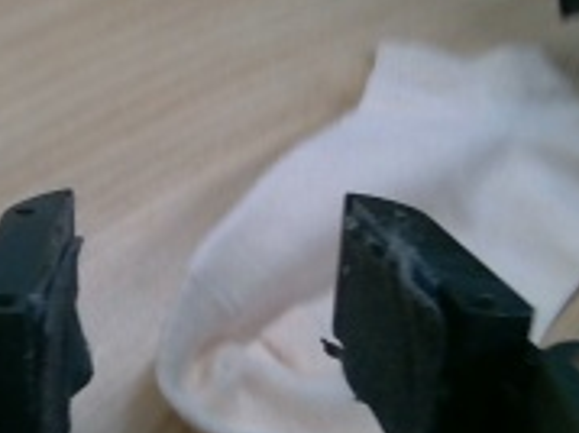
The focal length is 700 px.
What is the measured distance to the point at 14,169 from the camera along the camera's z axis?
158 millimetres

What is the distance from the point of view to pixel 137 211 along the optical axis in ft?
0.54

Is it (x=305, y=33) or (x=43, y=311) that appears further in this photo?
(x=305, y=33)

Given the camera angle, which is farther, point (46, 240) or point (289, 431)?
point (289, 431)

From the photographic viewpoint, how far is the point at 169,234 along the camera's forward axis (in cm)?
16.4

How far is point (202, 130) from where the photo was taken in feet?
0.63

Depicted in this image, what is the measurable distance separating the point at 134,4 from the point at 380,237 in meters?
0.15

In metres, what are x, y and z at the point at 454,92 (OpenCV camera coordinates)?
(0.050, -0.039, 0.238)

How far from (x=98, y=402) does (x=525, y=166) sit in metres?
0.14

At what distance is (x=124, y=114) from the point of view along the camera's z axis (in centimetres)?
18.4

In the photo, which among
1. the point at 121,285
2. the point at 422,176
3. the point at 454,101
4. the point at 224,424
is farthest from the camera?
the point at 454,101

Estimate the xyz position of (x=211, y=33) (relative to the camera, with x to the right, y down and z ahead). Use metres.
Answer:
(-0.025, -0.057, 0.222)

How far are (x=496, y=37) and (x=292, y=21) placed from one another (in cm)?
8.5

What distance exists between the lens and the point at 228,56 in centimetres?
21.7

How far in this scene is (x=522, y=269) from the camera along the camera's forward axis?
0.648ft

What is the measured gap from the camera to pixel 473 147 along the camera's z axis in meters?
0.21

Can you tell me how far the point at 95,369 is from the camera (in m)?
0.13

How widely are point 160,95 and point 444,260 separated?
0.13 m

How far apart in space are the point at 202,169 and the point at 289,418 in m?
0.07

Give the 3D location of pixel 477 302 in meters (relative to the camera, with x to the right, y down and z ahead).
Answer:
(0.019, 0.009, 0.078)

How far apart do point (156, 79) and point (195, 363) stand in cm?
9.5

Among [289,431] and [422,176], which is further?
[422,176]

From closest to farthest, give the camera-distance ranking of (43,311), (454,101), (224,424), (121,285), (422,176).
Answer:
(43,311) → (224,424) → (121,285) → (422,176) → (454,101)
